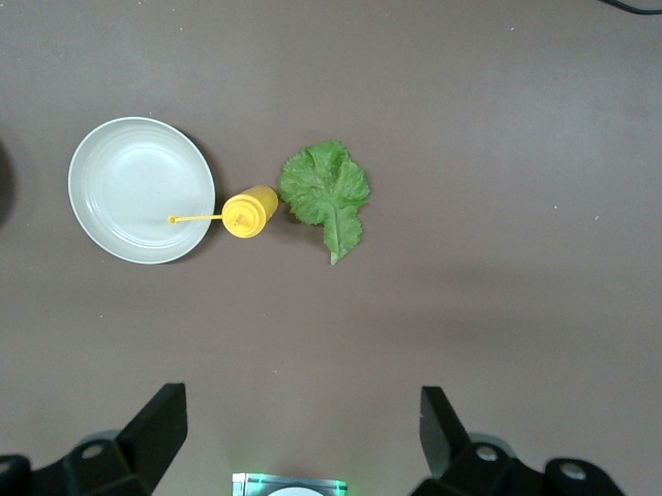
What's the actual width across the beige plate at <140, 186>? Approx. 19.6 cm
What is the Euclidean distance between the yellow squeeze bottle at <248, 212> and the beige plate at <140, 186>? Approx. 23.3 cm
Between the beige plate at <140, 186> and the yellow squeeze bottle at <248, 212>, what's closest to the camera? The yellow squeeze bottle
How far does the green lettuce leaf at <325, 190> lie from the point of view of this shot? Approx. 55.4 cm
